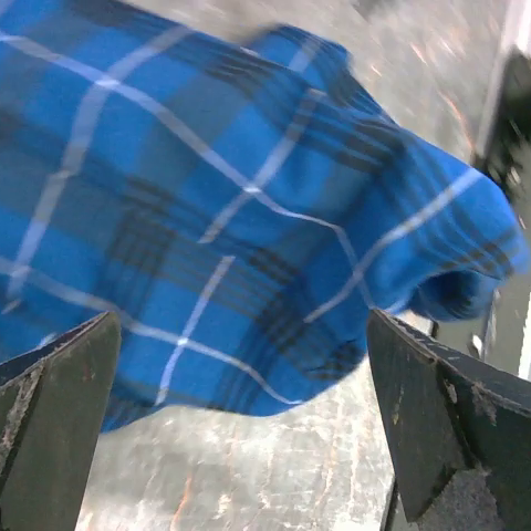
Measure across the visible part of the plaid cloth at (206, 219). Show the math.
Real span ≈ 26.7 cm
Endpoints: (206, 35), (206, 407)
Span in pixels = 407 - 35 = 372 px
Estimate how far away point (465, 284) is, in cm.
26.0
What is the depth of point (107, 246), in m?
0.278
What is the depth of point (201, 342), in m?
0.324
